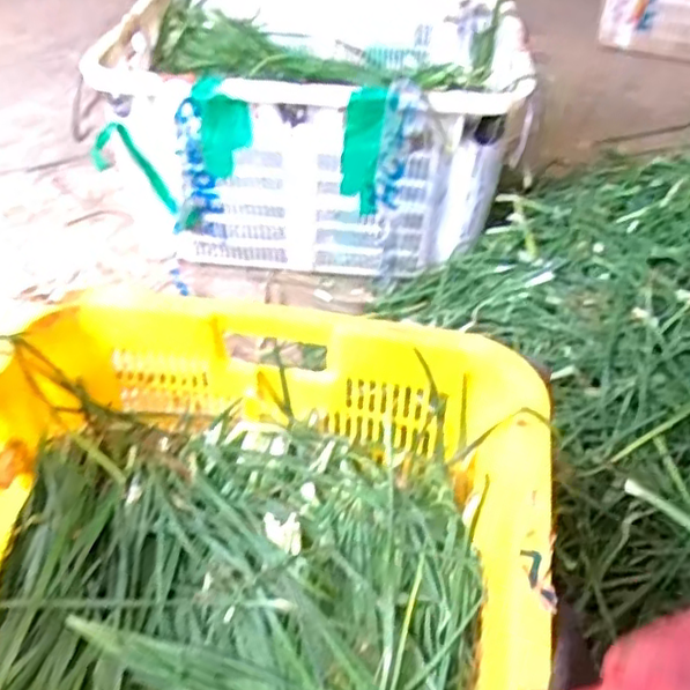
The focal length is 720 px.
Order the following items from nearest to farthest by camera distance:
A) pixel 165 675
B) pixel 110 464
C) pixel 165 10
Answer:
pixel 165 675
pixel 110 464
pixel 165 10

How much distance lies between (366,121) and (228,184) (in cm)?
24.6

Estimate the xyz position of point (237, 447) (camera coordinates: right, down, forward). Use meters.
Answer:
(-0.103, 0.098, 0.689)

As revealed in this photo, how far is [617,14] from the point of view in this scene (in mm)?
1970

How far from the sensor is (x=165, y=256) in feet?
4.181

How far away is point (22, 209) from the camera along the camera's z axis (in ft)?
4.556

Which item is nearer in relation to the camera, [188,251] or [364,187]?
[364,187]

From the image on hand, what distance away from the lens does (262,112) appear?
1028mm

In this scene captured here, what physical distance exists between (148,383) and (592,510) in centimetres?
54.2

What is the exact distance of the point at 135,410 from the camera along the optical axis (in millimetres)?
723

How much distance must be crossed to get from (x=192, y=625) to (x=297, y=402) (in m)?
0.219

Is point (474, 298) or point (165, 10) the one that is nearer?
point (474, 298)

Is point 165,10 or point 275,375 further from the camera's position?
point 165,10

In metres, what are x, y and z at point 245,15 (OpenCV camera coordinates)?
(-0.182, -0.601, 1.311)

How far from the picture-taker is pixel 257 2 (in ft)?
4.241

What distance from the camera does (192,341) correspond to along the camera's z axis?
0.660m

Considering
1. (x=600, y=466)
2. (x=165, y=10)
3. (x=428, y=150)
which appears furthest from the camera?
(x=165, y=10)

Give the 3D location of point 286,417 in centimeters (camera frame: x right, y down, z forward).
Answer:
(-5.7, 7.1, 70.1)

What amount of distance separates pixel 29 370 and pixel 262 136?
56.7 centimetres

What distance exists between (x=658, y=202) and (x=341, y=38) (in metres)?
0.644

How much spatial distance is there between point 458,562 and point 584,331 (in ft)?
1.474

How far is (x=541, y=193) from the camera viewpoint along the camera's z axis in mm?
1288

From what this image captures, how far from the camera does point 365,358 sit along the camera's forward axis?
642mm
